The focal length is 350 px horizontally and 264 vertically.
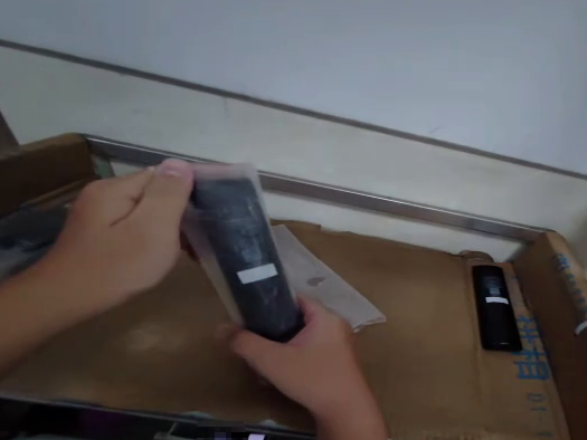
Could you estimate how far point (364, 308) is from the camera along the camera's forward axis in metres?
0.364

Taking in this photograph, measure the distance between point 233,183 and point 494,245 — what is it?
1.284 feet

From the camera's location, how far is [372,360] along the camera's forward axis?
313 millimetres

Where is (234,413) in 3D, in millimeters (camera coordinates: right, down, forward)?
(-47, 204, 283)

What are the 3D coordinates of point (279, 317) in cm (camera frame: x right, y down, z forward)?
(-1.0, 10.0, 27.7)

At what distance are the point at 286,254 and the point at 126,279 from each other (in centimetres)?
24.3

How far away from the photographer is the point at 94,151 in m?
0.538

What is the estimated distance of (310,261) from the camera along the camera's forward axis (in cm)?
44.7

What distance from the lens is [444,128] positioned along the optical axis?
1.302 ft

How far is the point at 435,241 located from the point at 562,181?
0.649 ft

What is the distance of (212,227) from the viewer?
0.883 ft

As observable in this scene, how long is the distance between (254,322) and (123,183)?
14.9 cm

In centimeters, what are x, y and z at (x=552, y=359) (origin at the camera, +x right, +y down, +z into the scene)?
(25.7, 18.6, 28.2)

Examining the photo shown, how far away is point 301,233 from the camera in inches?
20.49

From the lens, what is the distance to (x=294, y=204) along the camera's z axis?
50.9 cm

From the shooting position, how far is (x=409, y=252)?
48.3 cm

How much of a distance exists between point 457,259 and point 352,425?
0.336 metres
